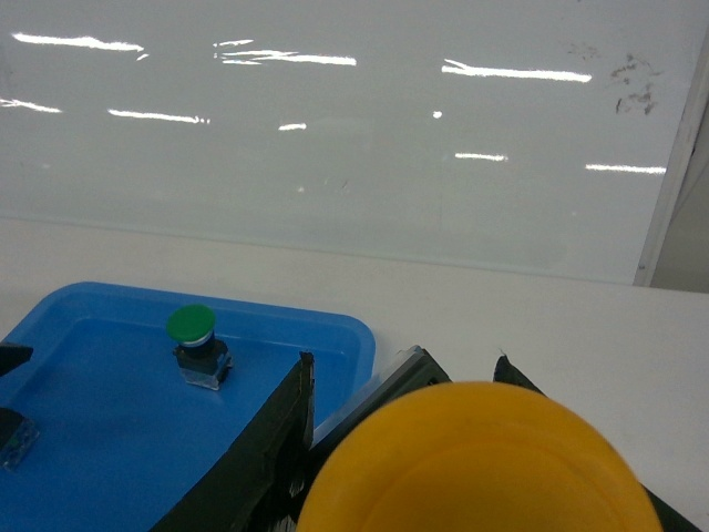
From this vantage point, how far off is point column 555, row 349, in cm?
45 cm
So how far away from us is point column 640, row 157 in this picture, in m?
0.49 m
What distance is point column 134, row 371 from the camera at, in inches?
16 in
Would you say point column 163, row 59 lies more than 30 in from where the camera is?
No
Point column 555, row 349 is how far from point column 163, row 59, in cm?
53 cm
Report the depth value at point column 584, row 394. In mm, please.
411 mm
